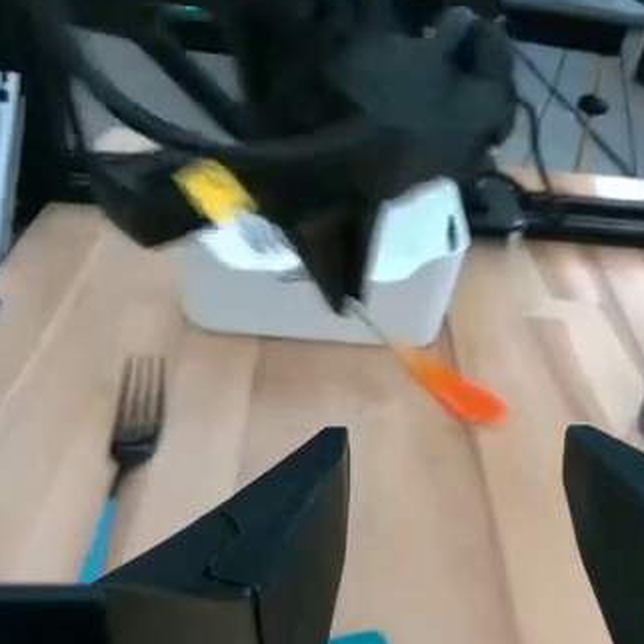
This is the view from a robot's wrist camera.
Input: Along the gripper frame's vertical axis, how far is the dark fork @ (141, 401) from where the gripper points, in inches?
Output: The up/down move of the end effector in its own frame that lines it up with the dark fork @ (141, 401) is 4.4 inches down.
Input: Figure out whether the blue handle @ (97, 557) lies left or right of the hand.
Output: Left!
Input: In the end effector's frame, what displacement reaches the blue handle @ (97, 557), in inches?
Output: Go 6.0 inches left, 5.6 inches down and 5.8 inches forward.
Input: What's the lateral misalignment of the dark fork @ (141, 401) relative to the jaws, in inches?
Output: Estimate: 6.5 inches left.
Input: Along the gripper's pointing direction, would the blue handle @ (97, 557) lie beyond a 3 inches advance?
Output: yep
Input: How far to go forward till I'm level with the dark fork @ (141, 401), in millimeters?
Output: 245 millimeters ahead.
